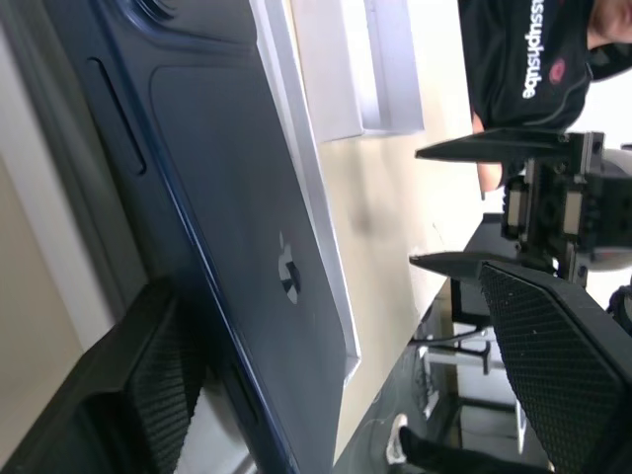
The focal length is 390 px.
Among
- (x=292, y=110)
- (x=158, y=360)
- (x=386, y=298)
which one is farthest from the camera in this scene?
(x=386, y=298)

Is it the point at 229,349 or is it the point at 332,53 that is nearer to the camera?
the point at 229,349

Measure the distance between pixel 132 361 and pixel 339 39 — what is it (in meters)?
0.17

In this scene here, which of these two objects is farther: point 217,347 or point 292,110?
point 292,110

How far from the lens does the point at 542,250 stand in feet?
0.65

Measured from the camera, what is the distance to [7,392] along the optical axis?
7.1cm

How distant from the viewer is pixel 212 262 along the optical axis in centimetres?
7.5

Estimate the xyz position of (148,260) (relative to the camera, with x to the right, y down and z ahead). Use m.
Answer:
(-0.033, 0.004, 0.077)

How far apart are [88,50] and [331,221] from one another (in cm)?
11.1

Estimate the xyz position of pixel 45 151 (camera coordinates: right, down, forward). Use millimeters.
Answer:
(-51, -16, 72)

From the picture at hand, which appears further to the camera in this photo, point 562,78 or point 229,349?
point 562,78

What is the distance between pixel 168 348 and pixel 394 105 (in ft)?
0.74

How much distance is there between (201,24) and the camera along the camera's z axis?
0.297 ft

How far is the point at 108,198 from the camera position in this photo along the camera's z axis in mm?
75

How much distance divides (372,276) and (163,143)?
0.571 ft

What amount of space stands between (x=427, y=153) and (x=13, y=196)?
0.17m

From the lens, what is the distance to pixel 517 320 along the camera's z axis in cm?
8.2

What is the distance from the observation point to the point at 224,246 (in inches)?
3.07

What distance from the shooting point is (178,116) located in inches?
3.05

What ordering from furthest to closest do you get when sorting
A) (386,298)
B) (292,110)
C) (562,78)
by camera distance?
(562,78), (386,298), (292,110)

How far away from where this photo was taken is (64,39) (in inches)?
2.60

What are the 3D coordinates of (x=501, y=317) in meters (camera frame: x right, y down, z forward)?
(0.043, 0.019, 0.090)
